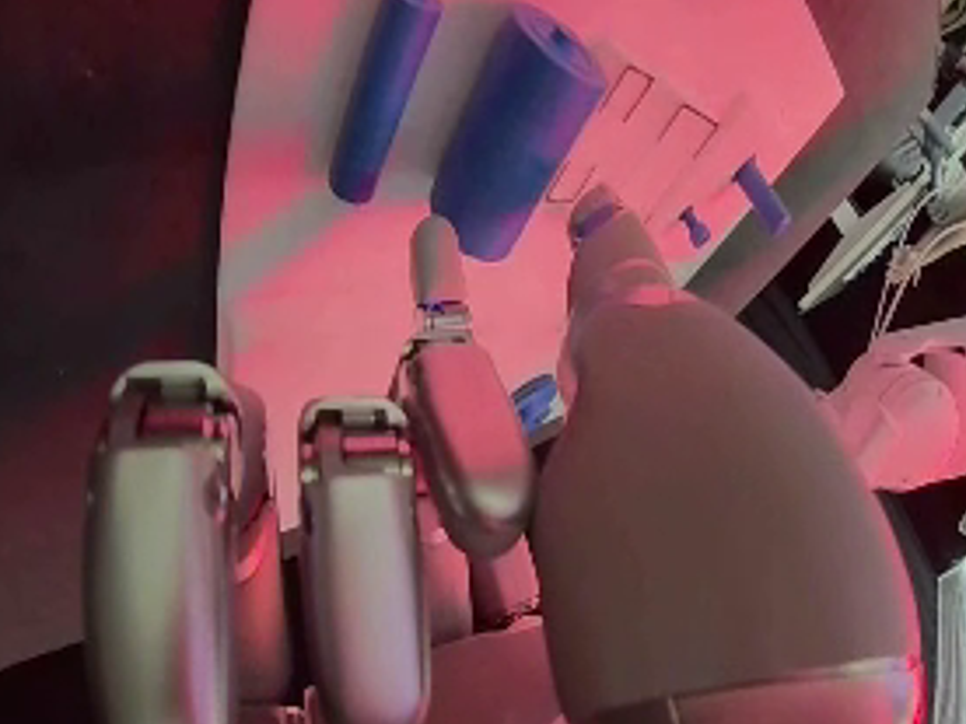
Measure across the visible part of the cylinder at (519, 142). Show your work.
Actual size ≈ 2.9 cm
Edge pixels: (467, 111), (558, 165)
Size in pixels = √((558 - 467)² + (165 - 111)²) = 106 px
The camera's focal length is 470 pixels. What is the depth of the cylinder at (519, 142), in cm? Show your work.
Distance = focal length × actual size / size in pixels = 470 × 2.9 / 106 = 12.9 cm
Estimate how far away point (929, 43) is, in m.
0.346
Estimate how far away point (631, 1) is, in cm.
14.5
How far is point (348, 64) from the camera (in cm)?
11.1
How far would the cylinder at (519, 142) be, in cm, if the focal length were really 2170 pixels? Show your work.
Distance = focal length × actual size / size in pixels = 2170 × 2.9 / 106 = 59.4 cm
